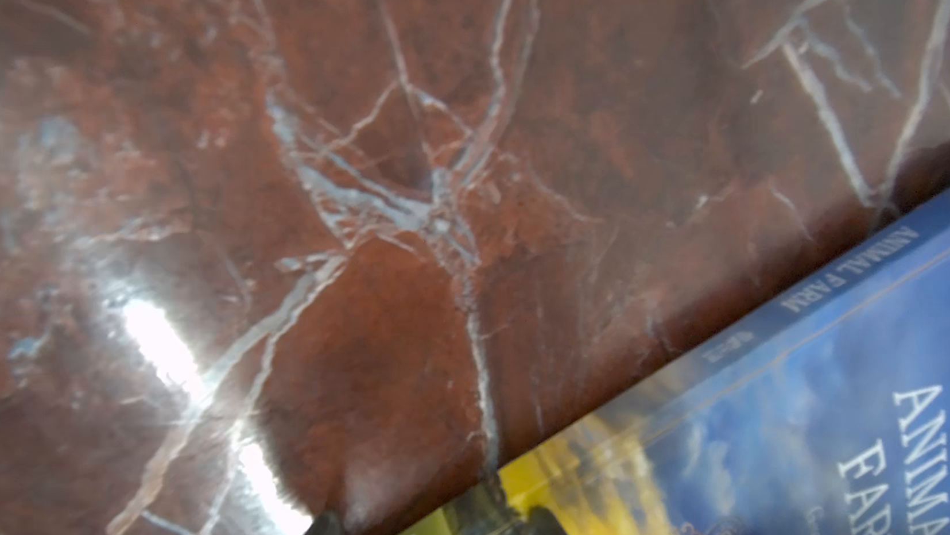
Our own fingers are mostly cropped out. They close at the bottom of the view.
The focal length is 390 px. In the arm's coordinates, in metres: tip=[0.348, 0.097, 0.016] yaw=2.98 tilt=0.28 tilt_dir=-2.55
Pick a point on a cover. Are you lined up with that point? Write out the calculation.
Cover: pixel (780, 445)
Spot straight below the gripper: (435, 527)
Error right in the image ≈ 0.090 m
Error up in the image ≈ 0.016 m
Image right, in the arm's axes = (cos(yaw), sin(yaw)) = (cos(2.98), sin(2.98)) = (-0.987, 0.161)
Image up, in the arm's axes = (-sin(yaw), cos(yaw)) = (-0.161, -0.987)
Move = error right · image right + error up · image up = 0.090 · (-0.987, 0.161) + 0.016 · (-0.161, -0.987) = (-0.091, -0.001) m
Target = tip + move = (0.348, 0.097) + (-0.091, -0.001) = (0.257, 0.096) m
Distance to move = √((-0.091)² + (-0.001)²) = 0.091 m
Lined up (within 0.02 m)? 0.091 ≥ 0.02, so no
